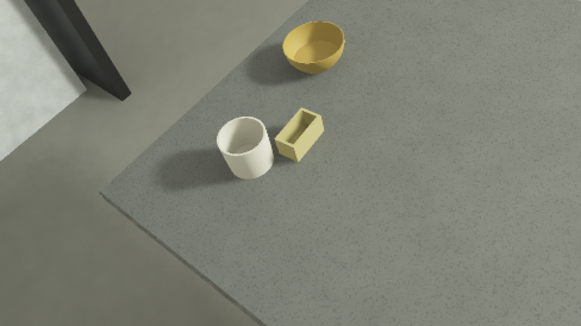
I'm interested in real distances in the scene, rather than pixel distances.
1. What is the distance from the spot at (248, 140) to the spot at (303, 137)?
10 cm
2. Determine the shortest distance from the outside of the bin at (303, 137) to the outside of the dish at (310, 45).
9 cm
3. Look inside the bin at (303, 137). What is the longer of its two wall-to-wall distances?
6 cm
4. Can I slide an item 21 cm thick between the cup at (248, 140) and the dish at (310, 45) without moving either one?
no
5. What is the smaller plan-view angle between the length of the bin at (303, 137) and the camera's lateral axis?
53 deg
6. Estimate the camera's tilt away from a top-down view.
39 deg
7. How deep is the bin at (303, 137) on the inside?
3 cm
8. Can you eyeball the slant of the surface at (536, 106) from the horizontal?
0 deg
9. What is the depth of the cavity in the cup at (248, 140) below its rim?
6 cm
